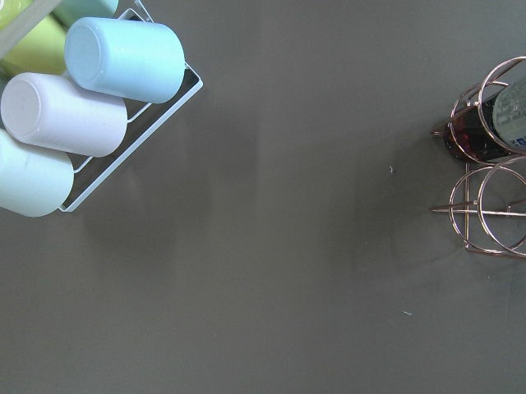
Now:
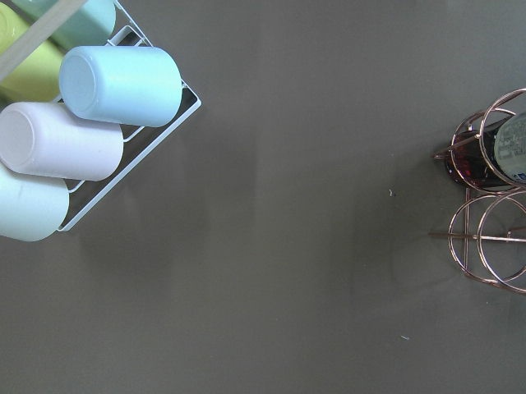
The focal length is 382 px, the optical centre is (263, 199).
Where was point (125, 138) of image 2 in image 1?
[129, 118]
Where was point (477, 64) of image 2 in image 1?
[475, 43]
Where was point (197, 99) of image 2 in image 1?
[199, 80]
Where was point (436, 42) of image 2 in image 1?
[433, 22]
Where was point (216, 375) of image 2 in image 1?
[220, 353]
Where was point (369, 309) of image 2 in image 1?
[371, 284]
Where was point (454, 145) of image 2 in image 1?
[453, 117]
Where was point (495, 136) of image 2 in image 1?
[493, 105]
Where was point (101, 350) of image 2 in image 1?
[105, 330]
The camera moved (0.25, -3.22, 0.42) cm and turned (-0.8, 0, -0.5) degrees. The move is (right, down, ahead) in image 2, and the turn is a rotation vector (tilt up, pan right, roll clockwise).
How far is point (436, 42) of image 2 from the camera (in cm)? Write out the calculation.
In image 1: (433, 22)
Lens distortion: small
With the camera's turn undone = (433, 22) rotated by (0.8, 0, 0.5) degrees = (436, 17)
Parallax in y = 17 - 42 = -25 px
Pixels from centre = 17 - 199 = -182 px
Depth = (focal length × move down - pixels from centre × move ahead) / parallax = (382 × (-3.22) - (-182) × 0.42) / (-25) = (-1230.04 - (-76.44)) / (-25) = -1153.6 / (-25) = 46.1 cm
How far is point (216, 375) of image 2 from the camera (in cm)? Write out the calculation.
In image 1: (220, 353)
Lens distortion: small
With the camera's turn undone = (220, 353) rotated by (0.8, 0, 0.5) degrees = (219, 346)
Parallax in y = 346 - 375 = -29 px
Pixels from centre = 346 - 199 = 147 px
Depth = (focal length × move down - pixels from centre × move ahead) / parallax = (382 × (-3.22) - 147 × 0.42) / (-29) = (-1230.04 - 61.74) / (-29) = -1291.78 / (-29) = 44.5 cm
